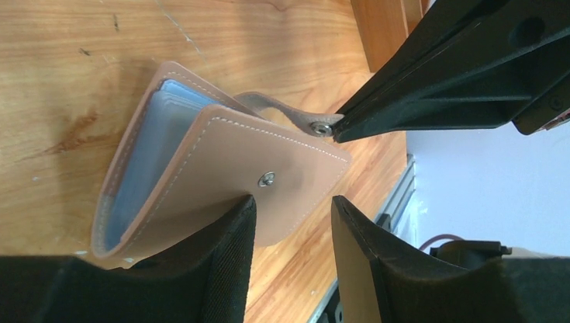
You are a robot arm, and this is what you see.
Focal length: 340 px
Input: I need to know: is pixel (x=266, y=303) nearer the camera than pixel (x=121, y=105) is? Format: JSON
Output: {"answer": false}
Input: I need to know: is pixel (x=443, y=259) nearer the camera than pixel (x=25, y=9) is? Format: JSON
Output: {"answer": false}
Input: I need to know: is pixel (x=183, y=4) nearer the camera than pixel (x=7, y=41) is? Format: JSON
Output: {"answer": false}
Input: Estimate the camera's range to pixel (x=332, y=119). Give it in cm. Format: JSON
Output: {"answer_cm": 14.9}
